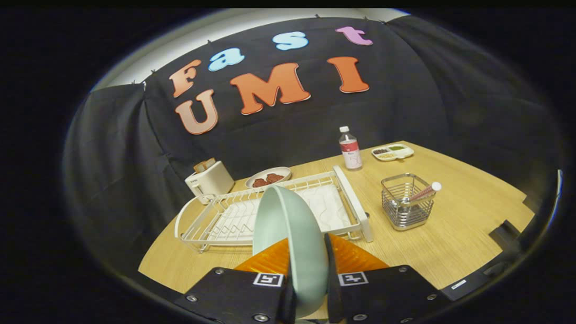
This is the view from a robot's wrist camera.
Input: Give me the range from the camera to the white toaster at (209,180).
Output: The camera is 63.9 centimetres from the white toaster at (209,180).
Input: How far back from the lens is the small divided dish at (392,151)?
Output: I'd estimate 58.8 centimetres.
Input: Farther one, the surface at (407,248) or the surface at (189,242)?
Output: The surface at (189,242) is further away.
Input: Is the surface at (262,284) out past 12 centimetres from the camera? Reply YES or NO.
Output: NO
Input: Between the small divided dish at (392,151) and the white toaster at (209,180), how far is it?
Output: About 73.5 centimetres, straight-line.
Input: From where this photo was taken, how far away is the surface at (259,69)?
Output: I'd estimate 72.2 centimetres.
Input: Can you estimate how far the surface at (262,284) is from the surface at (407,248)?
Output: Just about 27.0 centimetres.
